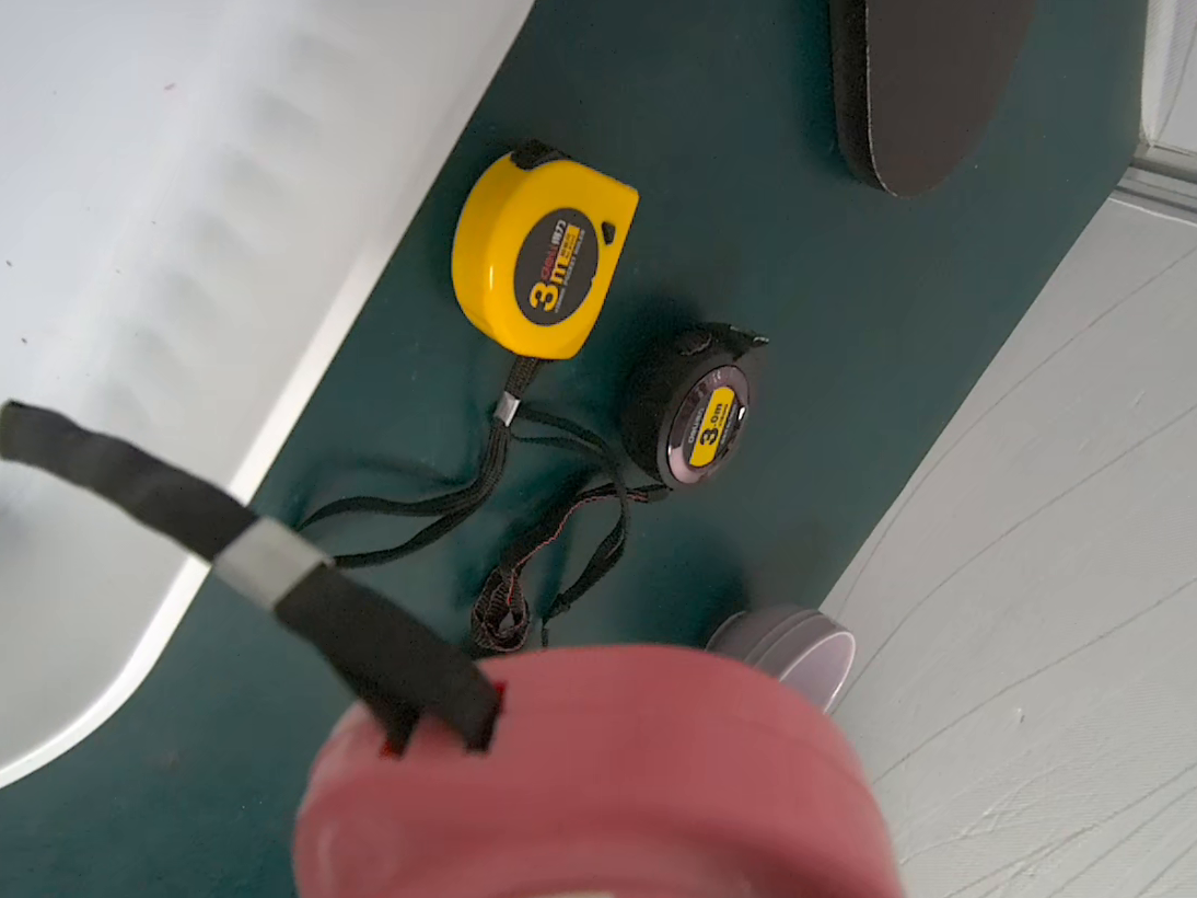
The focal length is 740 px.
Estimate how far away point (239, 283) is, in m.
0.164
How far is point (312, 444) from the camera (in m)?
0.229
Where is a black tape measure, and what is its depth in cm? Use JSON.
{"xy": [690, 381], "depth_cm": 28.4}
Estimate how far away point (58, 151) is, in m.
0.156
